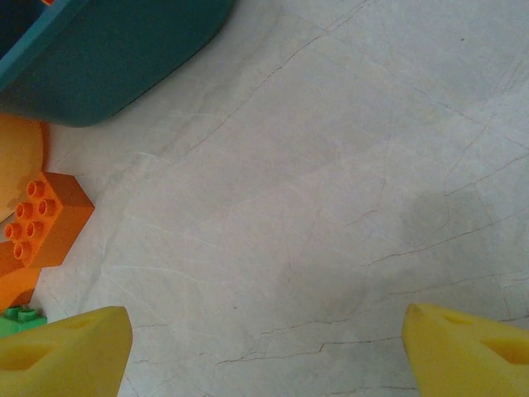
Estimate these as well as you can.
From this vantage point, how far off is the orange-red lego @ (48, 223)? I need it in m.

0.176 m

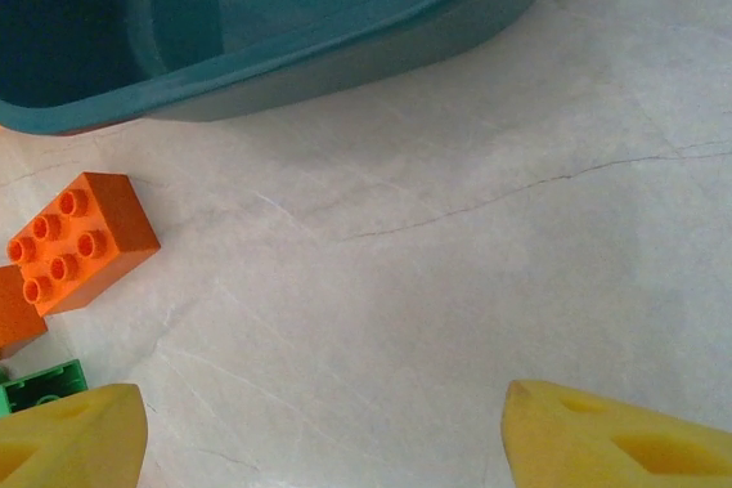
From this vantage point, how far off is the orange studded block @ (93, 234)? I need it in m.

0.162 m

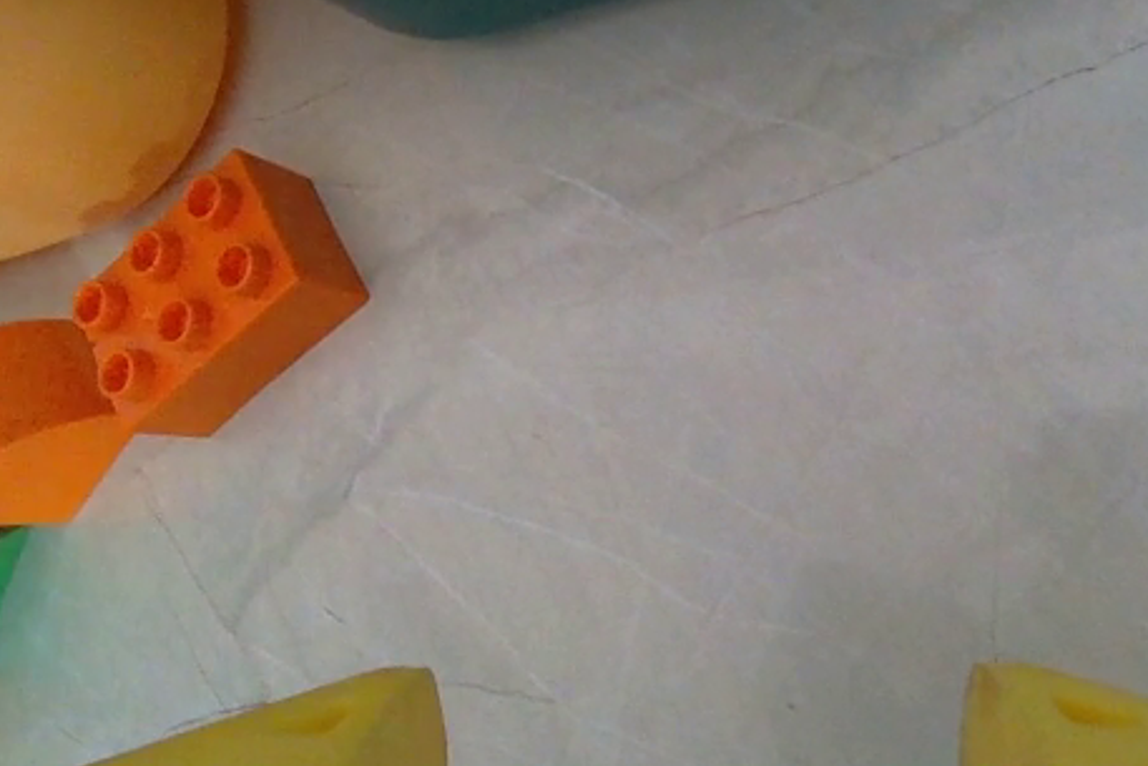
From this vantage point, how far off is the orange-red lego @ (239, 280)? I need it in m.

0.176 m

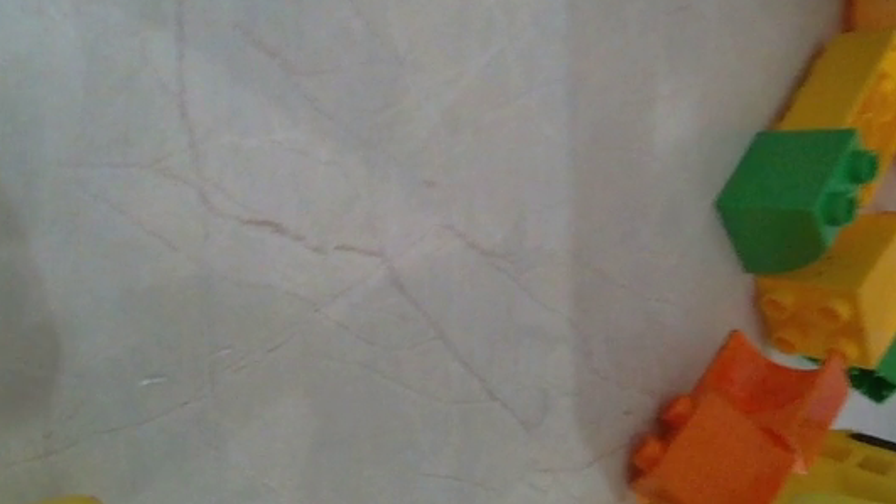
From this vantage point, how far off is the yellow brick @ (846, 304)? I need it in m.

0.193 m

